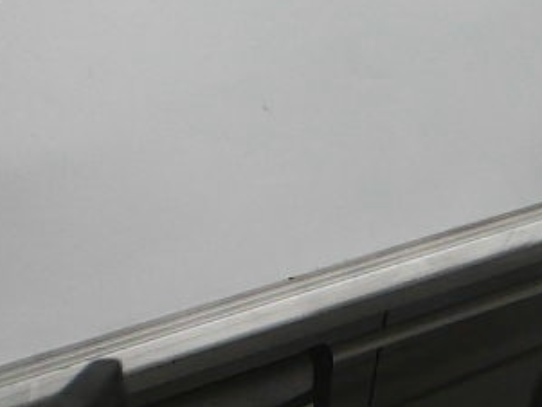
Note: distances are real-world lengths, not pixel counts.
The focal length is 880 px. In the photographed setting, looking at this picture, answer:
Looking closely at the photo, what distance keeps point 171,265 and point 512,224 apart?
6.29 inches

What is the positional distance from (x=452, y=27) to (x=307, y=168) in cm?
8.8

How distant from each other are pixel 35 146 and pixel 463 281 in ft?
0.69

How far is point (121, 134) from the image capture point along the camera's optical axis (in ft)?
1.12

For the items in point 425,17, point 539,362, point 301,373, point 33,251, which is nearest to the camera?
point 33,251

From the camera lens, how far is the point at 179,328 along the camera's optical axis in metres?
0.37

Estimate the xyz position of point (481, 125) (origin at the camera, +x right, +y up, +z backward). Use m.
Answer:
(0.095, 0.035, -0.392)

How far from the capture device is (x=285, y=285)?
14.94 inches

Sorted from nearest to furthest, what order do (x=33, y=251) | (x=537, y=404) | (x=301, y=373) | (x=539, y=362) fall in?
1. (x=537, y=404)
2. (x=33, y=251)
3. (x=301, y=373)
4. (x=539, y=362)

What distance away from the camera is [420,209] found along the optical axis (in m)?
0.39

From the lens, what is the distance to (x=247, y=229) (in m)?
0.37

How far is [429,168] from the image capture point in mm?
388

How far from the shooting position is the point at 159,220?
0.35 m

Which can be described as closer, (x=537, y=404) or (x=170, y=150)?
(x=537, y=404)

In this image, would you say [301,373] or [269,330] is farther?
[301,373]

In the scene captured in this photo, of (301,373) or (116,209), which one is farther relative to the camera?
(301,373)

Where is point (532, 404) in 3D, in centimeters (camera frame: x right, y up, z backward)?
(3.2, -2.5, -10.9)

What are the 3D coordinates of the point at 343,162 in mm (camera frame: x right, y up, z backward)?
(31, 17, -375)

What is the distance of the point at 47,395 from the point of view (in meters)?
0.35

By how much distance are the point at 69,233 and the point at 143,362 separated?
0.06m

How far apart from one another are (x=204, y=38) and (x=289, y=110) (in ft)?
0.15

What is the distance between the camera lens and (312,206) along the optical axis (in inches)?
14.76

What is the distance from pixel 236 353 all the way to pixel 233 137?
0.10 metres
